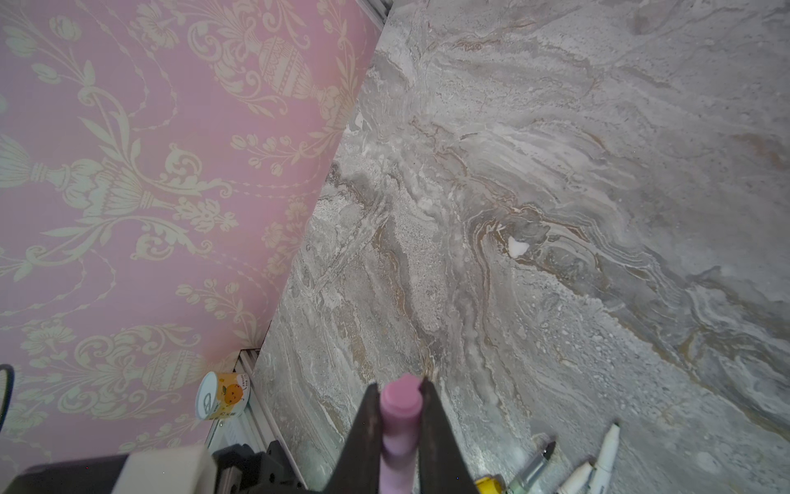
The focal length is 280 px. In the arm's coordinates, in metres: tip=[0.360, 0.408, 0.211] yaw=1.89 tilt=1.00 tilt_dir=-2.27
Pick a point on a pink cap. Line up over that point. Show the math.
Pink cap: at (399, 404)
Going straight down, the gripper lands at: (539, 364)
Error right in the image ≈ 0.010 m, after correcting for the viewing angle (in raw pixels, the point is left of the landing spot)
Error up in the image ≈ 0.002 m
Image right, in the arm's axes = (cos(yaw), sin(yaw)) = (cos(1.89), sin(1.89)) = (-0.314, 0.949)
Image up, in the arm's axes = (-sin(yaw), cos(yaw)) = (-0.949, -0.314)
Move = error right · image right + error up · image up = 0.010 · (-0.314, 0.949) + 0.002 · (-0.949, -0.314) = (-0.005, 0.009) m
Target = tip + move = (0.360, 0.408) + (-0.005, 0.009) = (0.355, 0.417) m
Distance to move = √((-0.005)² + 0.009²) = 0.010 m
Lined up before the move (within 0.02 m)? 0.010 < 0.02, so yes
